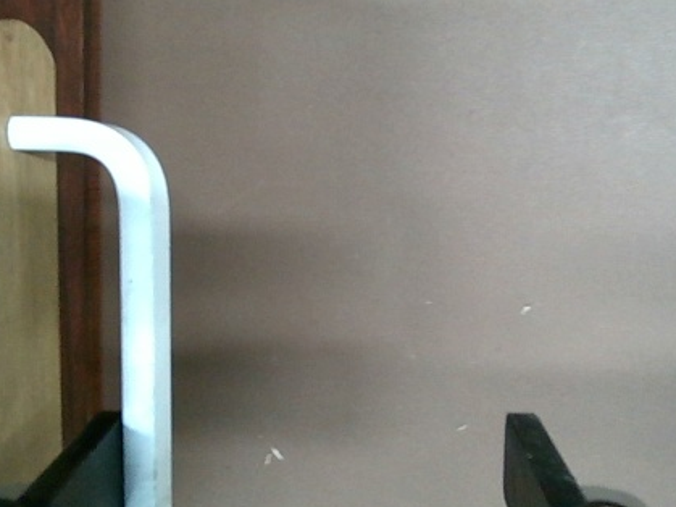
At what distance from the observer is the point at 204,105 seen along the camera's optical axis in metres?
0.284

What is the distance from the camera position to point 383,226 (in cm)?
28.2

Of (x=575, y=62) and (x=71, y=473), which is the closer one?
(x=71, y=473)

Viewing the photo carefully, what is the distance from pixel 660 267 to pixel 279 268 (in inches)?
6.70

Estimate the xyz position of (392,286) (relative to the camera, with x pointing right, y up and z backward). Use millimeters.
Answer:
(25, -15, -285)

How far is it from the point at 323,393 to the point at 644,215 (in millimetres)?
165

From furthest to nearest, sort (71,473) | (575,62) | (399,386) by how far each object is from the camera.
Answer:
(399,386) > (575,62) > (71,473)

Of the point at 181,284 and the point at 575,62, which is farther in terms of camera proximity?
the point at 181,284

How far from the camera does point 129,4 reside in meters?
0.281

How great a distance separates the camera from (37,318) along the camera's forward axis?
159 millimetres

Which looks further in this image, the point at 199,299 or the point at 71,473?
the point at 199,299

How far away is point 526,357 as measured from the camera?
0.283 metres

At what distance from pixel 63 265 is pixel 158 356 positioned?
53mm

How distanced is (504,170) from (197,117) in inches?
5.54

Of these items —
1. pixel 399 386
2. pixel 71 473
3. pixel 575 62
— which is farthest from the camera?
pixel 399 386

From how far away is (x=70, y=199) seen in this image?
17.7cm

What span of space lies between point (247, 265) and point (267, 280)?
11 millimetres

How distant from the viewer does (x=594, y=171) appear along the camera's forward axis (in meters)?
0.269

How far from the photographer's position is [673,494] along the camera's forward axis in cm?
28.3

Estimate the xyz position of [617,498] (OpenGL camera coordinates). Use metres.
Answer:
(0.124, -0.108, -0.279)

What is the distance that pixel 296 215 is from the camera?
0.938 ft

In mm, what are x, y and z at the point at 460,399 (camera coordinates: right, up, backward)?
(56, -66, -288)

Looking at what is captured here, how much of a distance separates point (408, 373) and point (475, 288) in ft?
0.163
